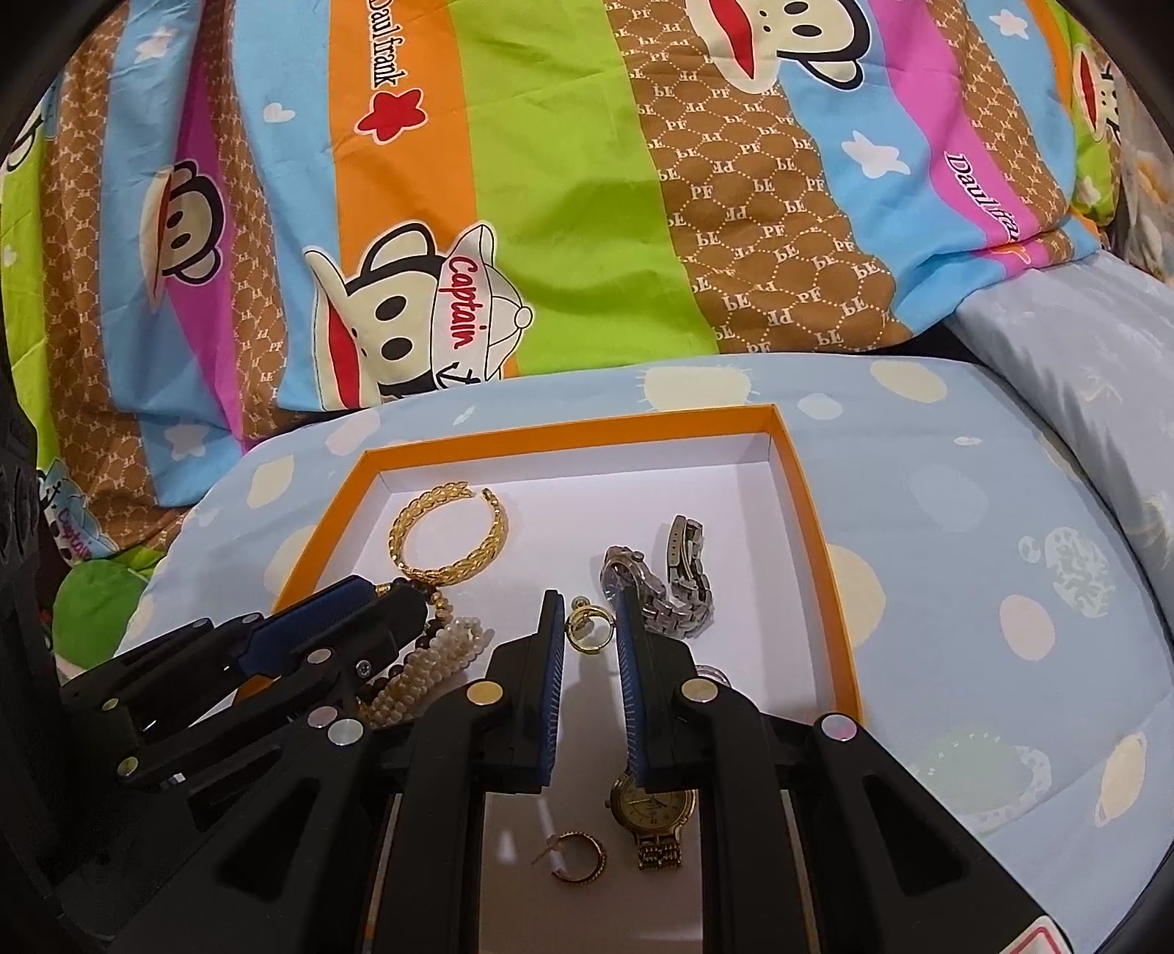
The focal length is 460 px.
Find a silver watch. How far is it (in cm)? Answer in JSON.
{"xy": [625, 564], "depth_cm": 15.8}
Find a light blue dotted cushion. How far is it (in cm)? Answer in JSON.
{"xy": [947, 468], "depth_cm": 17.1}
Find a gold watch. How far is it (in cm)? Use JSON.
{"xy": [654, 820], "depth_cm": 9.8}
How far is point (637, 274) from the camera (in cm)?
31.0
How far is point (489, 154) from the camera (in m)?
0.300
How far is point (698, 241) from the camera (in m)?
0.305
